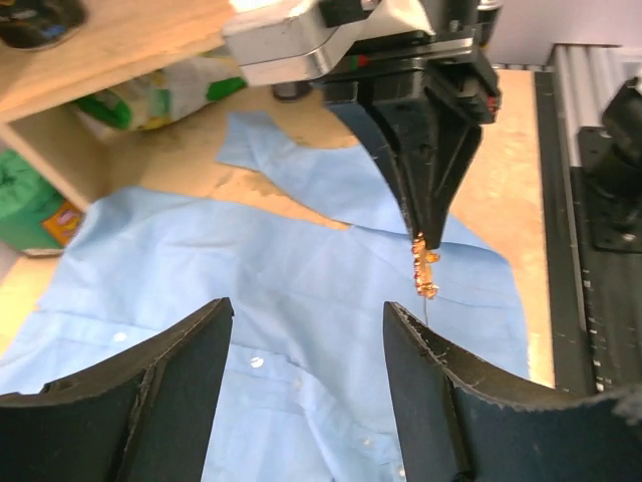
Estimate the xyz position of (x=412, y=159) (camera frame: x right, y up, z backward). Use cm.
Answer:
(4.6, 4.5, -21.0)

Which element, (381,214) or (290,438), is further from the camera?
(381,214)

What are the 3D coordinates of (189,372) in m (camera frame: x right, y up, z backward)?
(-0.036, -0.033, -0.101)

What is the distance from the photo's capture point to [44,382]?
44.6 cm

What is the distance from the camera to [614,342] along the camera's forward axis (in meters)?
0.406

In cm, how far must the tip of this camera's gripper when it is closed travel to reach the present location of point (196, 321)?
4.5

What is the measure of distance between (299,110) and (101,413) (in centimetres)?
62.9

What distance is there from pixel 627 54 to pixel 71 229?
878mm

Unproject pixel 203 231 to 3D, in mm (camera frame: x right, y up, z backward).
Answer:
(-167, 17, -524)

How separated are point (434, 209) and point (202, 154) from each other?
47.8 centimetres

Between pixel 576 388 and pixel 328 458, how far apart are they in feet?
0.869

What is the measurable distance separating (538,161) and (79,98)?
0.633 m

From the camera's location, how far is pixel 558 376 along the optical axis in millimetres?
402

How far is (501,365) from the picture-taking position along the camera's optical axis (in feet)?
1.320

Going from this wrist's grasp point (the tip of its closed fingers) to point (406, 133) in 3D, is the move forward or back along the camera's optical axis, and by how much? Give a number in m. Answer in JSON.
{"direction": "forward", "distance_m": 0.046}

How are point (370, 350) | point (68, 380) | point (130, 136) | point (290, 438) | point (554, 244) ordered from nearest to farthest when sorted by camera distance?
1. point (68, 380)
2. point (290, 438)
3. point (370, 350)
4. point (554, 244)
5. point (130, 136)

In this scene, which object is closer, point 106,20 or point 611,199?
point 106,20

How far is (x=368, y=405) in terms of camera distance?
0.395 meters

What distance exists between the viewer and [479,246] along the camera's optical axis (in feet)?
1.514

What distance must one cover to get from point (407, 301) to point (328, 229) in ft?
0.459

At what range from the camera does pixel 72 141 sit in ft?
1.752

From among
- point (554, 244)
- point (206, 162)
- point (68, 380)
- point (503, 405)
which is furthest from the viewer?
point (206, 162)

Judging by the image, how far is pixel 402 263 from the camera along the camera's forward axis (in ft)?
1.571

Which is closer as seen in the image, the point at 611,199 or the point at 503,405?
the point at 503,405

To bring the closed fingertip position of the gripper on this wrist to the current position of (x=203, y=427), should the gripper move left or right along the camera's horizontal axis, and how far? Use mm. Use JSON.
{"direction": "left", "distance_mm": 28}

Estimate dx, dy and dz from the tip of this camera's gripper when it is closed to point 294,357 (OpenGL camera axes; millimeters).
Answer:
(-25, -91, -249)

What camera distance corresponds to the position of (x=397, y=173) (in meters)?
0.221
